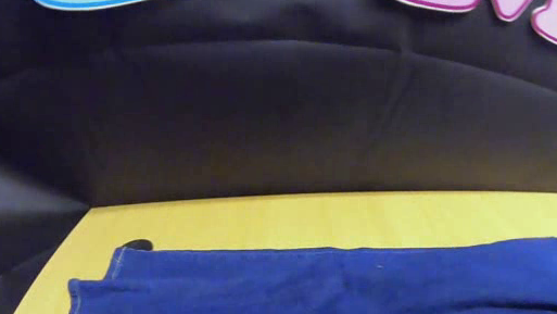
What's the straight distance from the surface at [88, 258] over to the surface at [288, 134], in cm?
32.7
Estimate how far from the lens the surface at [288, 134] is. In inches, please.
18.3
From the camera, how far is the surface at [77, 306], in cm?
30.0
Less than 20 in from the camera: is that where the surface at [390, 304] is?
Yes.
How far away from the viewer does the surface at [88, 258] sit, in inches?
15.9
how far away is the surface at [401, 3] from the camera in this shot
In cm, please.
34.5
